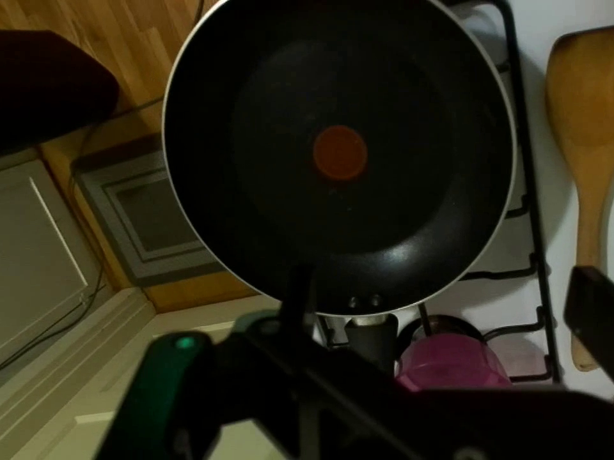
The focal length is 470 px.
Question: Work out whether the spot at pixel (x=465, y=198) or the spot at pixel (x=208, y=296) is the more distant one.
A: the spot at pixel (x=465, y=198)
B: the spot at pixel (x=208, y=296)
Answer: B: the spot at pixel (x=208, y=296)

Question: How far away from the viewer does the spot at pixel (x=373, y=291) sit?
A: 263 mm
B: 401 mm
Answer: B: 401 mm

Question: What's the depth to the spot at pixel (x=467, y=164)?
A: 251 mm
B: 354 mm
Answer: B: 354 mm

Question: The spot at pixel (x=559, y=80) or the spot at pixel (x=157, y=86): which one is farther away from the camera?
A: the spot at pixel (x=157, y=86)
B: the spot at pixel (x=559, y=80)
Answer: A: the spot at pixel (x=157, y=86)

Question: Estimate the distance from the camera to the spot at pixel (x=45, y=63).
A: 3602 mm
B: 1298 mm
C: 2162 mm
D: 779 mm
Answer: B: 1298 mm

